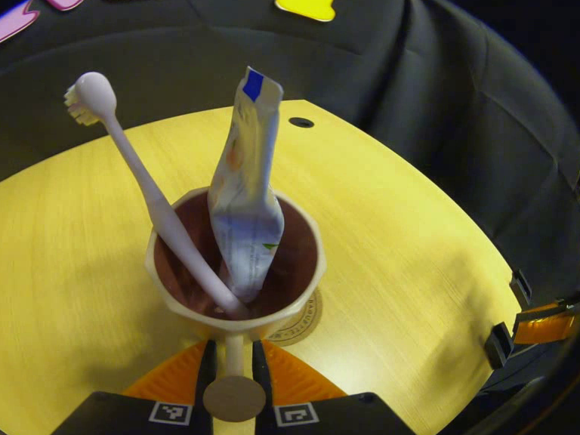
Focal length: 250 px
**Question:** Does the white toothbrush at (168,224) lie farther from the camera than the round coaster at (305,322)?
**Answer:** No

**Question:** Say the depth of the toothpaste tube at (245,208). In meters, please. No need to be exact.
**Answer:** Around 0.09 meters

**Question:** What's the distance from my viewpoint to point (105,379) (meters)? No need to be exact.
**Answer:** Around 0.11 meters

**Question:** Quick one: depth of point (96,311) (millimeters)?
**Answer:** Around 151 millimeters

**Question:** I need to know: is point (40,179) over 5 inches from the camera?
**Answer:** Yes

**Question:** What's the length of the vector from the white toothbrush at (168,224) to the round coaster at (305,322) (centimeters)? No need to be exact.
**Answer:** Around 17 centimeters

